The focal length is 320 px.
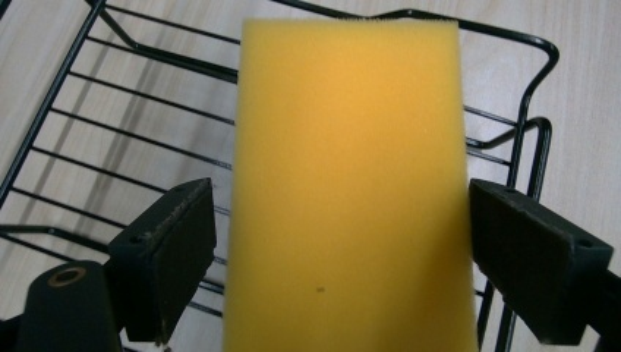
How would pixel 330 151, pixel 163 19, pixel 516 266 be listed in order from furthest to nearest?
pixel 163 19
pixel 330 151
pixel 516 266

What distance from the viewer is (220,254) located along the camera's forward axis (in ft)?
0.503

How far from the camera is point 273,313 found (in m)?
0.086

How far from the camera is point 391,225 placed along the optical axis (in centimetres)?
9.0

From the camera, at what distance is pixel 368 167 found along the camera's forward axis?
0.304ft

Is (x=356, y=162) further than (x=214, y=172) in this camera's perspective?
No

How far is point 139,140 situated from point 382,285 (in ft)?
0.459

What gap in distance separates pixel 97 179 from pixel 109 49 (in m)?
0.072

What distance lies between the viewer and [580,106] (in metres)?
0.165

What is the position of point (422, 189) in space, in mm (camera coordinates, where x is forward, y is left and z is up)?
(92, -32, -4)

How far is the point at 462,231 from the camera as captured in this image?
80 mm

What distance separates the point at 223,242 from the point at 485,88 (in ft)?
0.513

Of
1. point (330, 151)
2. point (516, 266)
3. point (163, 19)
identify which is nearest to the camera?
point (516, 266)

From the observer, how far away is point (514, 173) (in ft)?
0.406

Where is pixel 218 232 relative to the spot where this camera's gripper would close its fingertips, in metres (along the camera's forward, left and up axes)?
(0.042, 0.054, -0.020)

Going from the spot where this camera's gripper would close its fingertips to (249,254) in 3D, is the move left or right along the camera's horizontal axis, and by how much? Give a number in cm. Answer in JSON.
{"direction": "left", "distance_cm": 2.7}

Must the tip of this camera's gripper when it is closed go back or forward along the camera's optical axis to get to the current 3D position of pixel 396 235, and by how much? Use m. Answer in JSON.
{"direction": "back", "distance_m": 0.024}

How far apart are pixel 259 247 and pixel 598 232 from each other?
6.57 inches

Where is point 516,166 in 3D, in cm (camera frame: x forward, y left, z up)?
(12.4, -8.1, 0.4)

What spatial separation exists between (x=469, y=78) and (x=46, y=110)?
0.198m

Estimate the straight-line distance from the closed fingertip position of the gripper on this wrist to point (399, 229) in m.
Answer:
0.029

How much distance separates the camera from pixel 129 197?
15.7cm

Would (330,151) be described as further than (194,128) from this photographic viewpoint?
No

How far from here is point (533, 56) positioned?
170mm

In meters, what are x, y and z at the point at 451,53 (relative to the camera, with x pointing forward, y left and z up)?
(0.099, -0.044, 0.038)

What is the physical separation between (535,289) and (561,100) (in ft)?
0.471
